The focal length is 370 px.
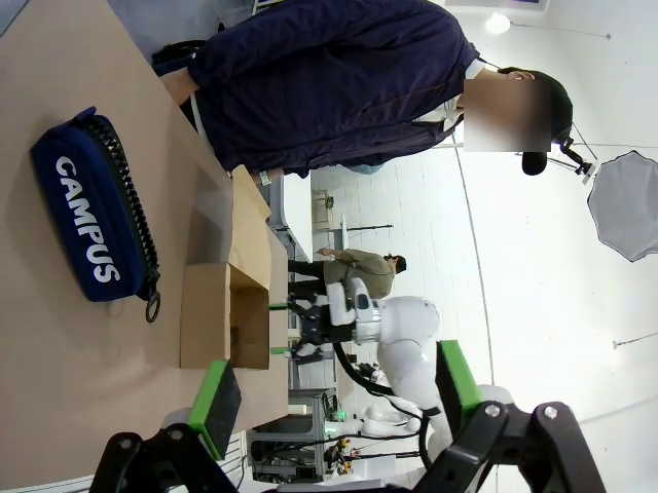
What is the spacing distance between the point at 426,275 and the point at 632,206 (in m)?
3.140

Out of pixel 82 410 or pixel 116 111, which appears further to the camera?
pixel 116 111

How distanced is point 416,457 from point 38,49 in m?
3.245

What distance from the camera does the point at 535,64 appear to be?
4.229m

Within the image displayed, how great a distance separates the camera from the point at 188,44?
1.754 metres

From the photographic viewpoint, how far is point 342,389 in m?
2.917

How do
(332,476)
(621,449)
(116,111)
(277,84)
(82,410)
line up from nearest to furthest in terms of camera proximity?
(82,410), (116,111), (277,84), (332,476), (621,449)

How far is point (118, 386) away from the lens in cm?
41.0

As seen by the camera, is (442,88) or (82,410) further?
(442,88)

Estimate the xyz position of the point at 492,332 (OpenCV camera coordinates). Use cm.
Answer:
(189.2, 92.9, 396.2)

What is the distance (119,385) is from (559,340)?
15.108ft

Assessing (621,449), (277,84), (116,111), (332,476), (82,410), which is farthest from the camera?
(621,449)

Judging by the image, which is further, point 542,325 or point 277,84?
point 542,325

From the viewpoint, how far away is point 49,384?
29.2cm

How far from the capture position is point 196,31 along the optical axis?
222.1 centimetres

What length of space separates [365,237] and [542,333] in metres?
2.467

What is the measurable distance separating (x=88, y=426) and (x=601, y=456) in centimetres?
523.8

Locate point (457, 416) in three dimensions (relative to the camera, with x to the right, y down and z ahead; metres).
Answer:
(0.042, 0.055, 0.111)

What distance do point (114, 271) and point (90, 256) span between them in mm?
33

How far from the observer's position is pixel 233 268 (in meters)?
0.656

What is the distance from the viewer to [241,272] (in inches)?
27.09

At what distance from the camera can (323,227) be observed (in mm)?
4148

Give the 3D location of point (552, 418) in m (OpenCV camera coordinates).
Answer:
(0.066, 0.049, 0.089)
